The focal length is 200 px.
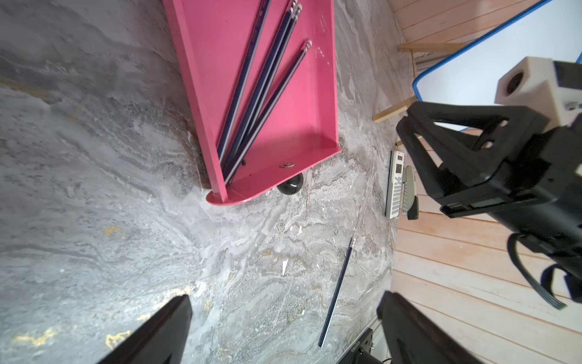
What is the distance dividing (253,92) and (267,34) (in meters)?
0.054

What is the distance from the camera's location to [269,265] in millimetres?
243

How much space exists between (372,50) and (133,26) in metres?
0.402

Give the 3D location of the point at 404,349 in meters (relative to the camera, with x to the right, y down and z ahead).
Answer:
(0.047, 0.061, 0.081)

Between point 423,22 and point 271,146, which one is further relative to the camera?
point 423,22

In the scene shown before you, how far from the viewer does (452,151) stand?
15.5 centimetres

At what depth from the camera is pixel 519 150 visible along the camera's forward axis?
0.144 meters

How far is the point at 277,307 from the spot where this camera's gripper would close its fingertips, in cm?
19.0

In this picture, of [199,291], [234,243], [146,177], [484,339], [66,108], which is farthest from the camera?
[484,339]

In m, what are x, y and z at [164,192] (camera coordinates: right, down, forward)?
(-0.091, 0.004, 0.153)

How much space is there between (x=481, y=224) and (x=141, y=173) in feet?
2.560

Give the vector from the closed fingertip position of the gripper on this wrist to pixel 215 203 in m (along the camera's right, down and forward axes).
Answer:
(-0.052, -0.039, 0.055)

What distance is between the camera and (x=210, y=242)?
0.185m

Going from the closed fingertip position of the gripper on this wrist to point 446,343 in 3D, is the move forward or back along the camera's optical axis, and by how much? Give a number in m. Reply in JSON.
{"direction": "back", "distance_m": 0.032}

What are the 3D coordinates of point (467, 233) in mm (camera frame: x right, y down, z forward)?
(523, 125, 581)

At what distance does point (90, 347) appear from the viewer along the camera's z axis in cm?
13.0

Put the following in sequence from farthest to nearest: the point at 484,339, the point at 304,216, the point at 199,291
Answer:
the point at 484,339 → the point at 304,216 → the point at 199,291

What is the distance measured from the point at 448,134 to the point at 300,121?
14.1 cm

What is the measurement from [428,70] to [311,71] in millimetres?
201

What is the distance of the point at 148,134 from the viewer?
0.143 metres

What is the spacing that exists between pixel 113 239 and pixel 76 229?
0.064 ft

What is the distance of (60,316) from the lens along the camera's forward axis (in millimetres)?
119

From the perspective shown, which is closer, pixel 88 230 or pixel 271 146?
pixel 88 230

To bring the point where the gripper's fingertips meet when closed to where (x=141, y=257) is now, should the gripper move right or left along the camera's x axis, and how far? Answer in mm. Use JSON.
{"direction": "left", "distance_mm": 104}

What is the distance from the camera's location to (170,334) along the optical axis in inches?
2.96

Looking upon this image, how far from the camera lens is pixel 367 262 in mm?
480

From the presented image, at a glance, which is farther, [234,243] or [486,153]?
[234,243]
